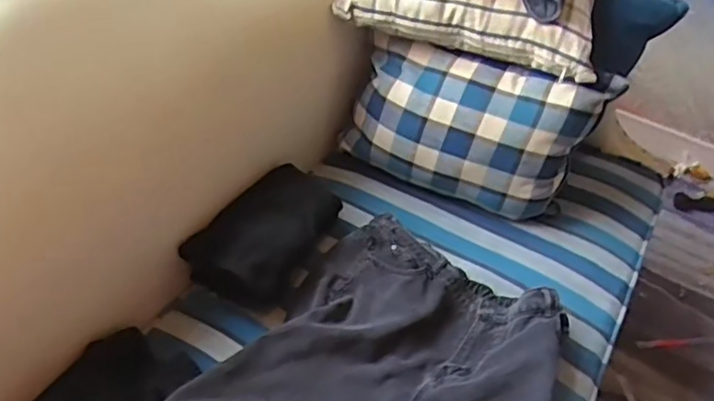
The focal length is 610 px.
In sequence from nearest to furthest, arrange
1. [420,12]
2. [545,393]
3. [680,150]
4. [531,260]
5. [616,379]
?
1. [545,393]
2. [420,12]
3. [531,260]
4. [616,379]
5. [680,150]

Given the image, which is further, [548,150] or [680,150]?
[680,150]

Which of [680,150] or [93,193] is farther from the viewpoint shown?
[680,150]

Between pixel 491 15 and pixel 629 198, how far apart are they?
0.525 m

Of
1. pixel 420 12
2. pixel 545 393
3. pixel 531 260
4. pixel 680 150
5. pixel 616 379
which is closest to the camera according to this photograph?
pixel 545 393

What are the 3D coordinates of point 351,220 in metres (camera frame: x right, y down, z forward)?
(-0.011, 0.037, 1.130)

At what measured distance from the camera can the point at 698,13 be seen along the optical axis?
62.09 inches

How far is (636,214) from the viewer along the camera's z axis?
1233 millimetres

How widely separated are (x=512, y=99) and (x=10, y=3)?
0.755 m

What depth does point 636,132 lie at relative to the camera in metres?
1.893

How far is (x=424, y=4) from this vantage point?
1.008m

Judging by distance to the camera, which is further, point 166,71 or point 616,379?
point 616,379

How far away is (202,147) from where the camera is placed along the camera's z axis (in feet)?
3.490

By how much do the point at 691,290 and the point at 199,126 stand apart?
4.423ft

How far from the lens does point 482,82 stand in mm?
1055

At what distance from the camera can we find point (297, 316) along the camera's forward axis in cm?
95.7

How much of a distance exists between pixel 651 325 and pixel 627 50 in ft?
2.347

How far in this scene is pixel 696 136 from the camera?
183.4 cm

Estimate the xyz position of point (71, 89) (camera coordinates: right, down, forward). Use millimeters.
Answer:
(-411, -160, 877)

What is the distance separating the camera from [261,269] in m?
0.900

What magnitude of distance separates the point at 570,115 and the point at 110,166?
0.758 meters

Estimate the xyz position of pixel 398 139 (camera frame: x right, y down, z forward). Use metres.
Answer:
(0.077, -0.113, 1.126)

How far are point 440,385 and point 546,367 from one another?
0.519ft
